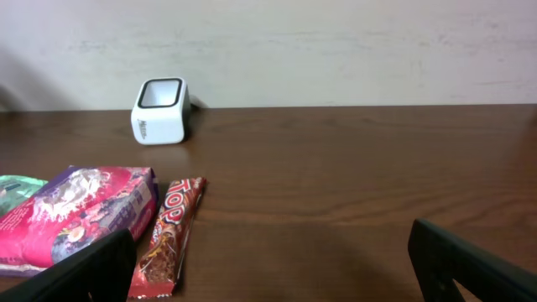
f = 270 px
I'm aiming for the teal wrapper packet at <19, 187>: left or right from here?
left

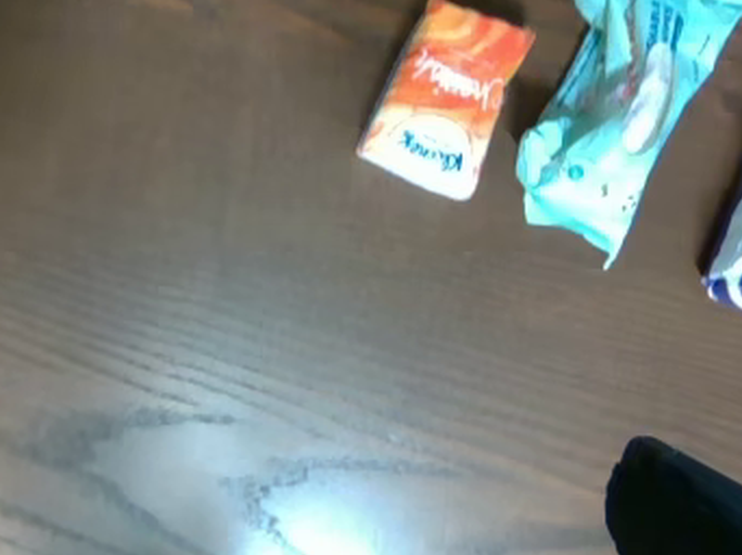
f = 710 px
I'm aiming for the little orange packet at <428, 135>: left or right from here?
right

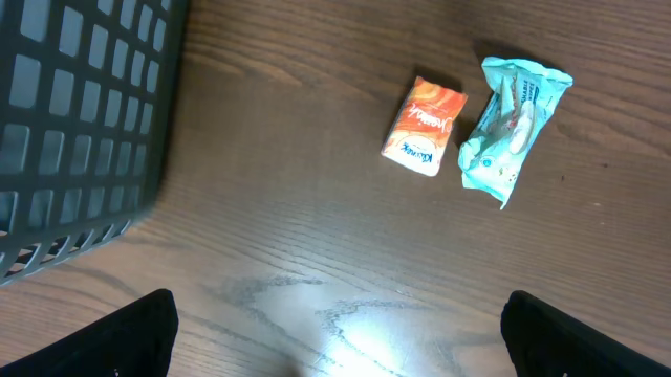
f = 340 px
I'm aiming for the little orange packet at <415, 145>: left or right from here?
right

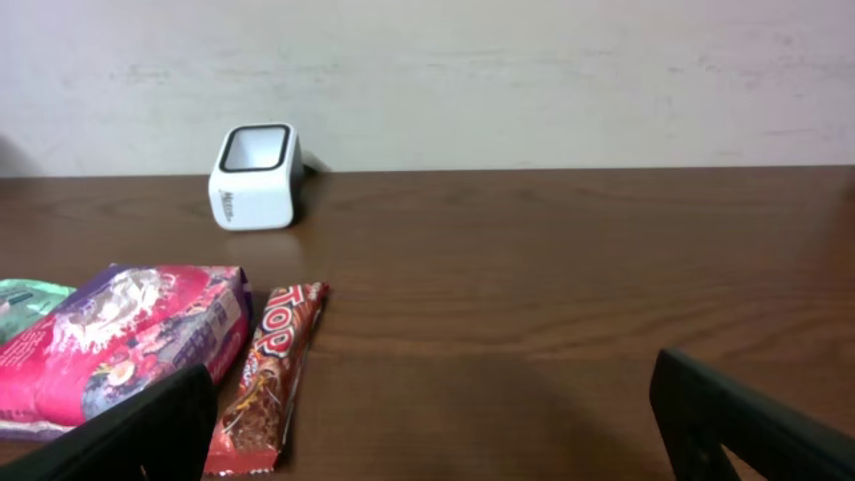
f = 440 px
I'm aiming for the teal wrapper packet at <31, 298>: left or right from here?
left

